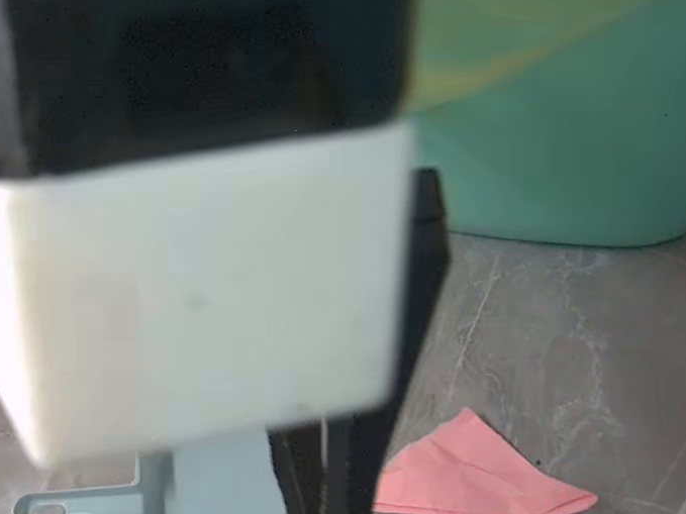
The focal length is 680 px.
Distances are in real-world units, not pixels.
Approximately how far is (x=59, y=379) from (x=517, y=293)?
0.442 m

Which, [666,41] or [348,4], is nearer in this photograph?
[348,4]

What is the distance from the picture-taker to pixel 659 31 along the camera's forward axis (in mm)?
379

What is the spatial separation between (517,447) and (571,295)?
0.101 m

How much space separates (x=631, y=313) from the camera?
1.480ft

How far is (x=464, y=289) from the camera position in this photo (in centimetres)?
47.8

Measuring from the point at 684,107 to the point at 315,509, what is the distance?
329 millimetres

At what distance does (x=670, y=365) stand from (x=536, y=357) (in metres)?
0.056

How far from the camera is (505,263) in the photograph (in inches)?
19.25

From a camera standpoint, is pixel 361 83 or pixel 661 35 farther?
pixel 661 35

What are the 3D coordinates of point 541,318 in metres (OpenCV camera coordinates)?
(0.103, 0.037, 0.456)

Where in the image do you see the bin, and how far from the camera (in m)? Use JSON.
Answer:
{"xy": [603, 52], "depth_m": 0.388}

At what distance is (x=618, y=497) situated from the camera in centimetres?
37.7

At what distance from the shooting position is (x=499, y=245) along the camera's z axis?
1.636 ft

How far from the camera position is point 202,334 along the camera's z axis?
0.048 meters

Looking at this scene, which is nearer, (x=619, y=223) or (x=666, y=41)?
(x=666, y=41)

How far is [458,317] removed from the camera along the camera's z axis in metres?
0.464

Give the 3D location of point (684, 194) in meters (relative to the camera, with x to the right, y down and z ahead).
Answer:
(0.163, -0.024, 0.456)
